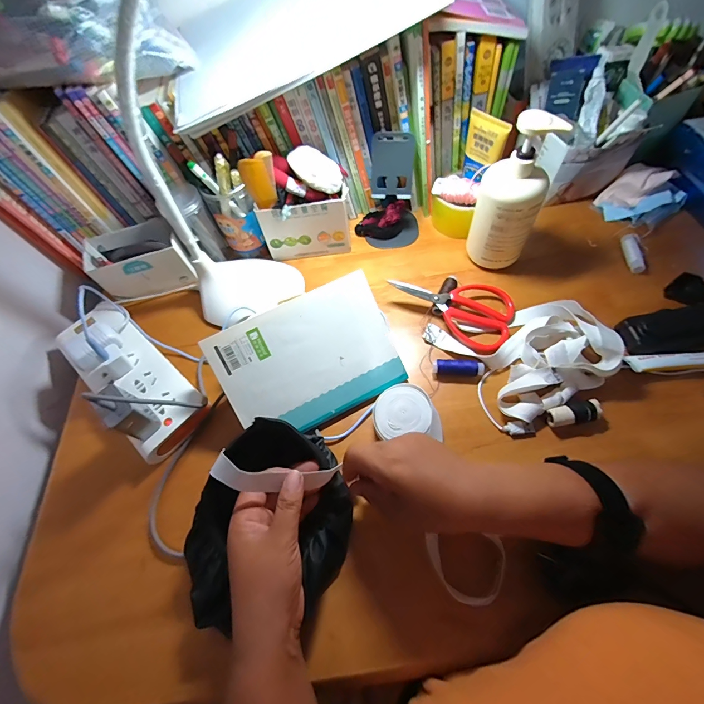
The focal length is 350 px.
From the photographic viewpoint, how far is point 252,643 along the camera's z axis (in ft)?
0.819

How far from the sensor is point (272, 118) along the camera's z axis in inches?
17.47

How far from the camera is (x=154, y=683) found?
12.36 inches

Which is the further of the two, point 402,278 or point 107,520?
point 402,278

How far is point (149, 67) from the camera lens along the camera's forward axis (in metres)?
0.385

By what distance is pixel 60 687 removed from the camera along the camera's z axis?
317mm

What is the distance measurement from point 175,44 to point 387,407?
469 mm

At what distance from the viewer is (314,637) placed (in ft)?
1.044

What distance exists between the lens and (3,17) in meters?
0.305

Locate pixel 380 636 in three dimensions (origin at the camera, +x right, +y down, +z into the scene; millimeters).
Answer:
(25, 254, 315)

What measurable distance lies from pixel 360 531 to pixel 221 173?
0.435m

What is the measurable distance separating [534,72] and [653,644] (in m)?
0.630

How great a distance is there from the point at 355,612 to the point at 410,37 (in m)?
0.578

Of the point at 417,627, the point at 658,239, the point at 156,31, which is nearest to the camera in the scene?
the point at 417,627

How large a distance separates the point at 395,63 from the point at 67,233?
1.596 feet

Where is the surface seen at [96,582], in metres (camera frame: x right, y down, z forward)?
(-0.259, 0.233, 0.358)

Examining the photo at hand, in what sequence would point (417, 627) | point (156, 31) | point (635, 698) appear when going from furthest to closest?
point (156, 31) > point (417, 627) > point (635, 698)

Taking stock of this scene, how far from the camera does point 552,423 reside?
0.387m

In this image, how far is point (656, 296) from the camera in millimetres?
459

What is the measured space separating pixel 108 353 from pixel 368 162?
423 millimetres

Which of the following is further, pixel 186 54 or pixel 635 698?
pixel 186 54

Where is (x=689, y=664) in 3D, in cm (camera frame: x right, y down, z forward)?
(18.4, 17.0, 19.3)

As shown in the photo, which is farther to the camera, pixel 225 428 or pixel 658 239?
pixel 658 239
